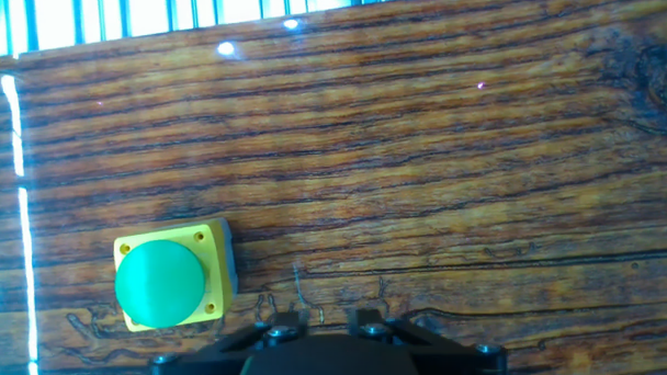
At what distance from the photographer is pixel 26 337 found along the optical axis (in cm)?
42.1

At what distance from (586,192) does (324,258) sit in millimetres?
234

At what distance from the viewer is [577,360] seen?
16.94 inches

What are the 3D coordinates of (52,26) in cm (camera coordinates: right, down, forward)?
(-23.8, -13.6, 42.1)

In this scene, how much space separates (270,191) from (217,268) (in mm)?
91

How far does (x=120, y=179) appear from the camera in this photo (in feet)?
1.38

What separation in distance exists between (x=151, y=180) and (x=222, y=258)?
4.08 inches

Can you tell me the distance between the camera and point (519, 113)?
16.87 inches

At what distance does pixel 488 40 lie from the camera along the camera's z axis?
42.7cm

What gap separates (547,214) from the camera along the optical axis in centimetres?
42.9

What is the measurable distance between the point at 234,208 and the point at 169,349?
130 mm

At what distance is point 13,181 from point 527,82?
444 millimetres

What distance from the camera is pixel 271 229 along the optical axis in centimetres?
42.5

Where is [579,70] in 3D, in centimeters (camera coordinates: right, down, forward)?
(21.3, -10.1, 42.9)

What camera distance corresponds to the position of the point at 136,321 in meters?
0.36

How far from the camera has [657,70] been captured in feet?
1.41

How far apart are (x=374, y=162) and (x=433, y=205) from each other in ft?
0.21

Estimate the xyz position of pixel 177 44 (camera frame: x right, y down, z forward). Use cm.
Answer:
(-13.3, -12.2, 42.2)
